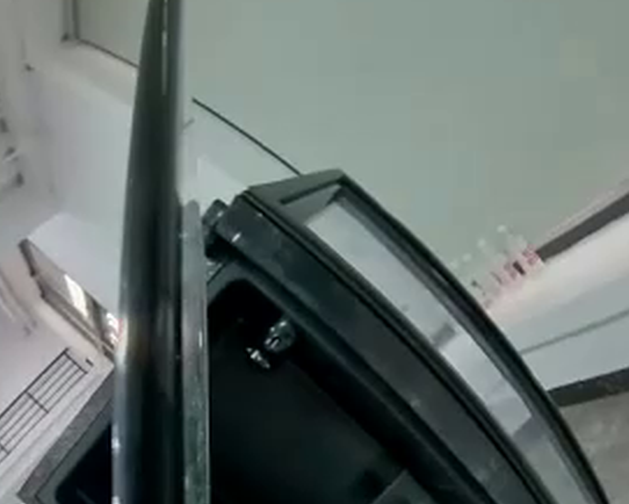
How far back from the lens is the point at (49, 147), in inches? Roughly 77 in.
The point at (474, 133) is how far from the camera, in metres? Roughly 1.18 m.
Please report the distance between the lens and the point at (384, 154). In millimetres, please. Roughly 1372 mm.
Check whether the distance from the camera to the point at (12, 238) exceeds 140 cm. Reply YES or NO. YES.
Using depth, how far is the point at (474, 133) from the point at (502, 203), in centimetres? Roughly 24 cm.
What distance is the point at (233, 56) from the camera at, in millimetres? Roughly 1399 mm.
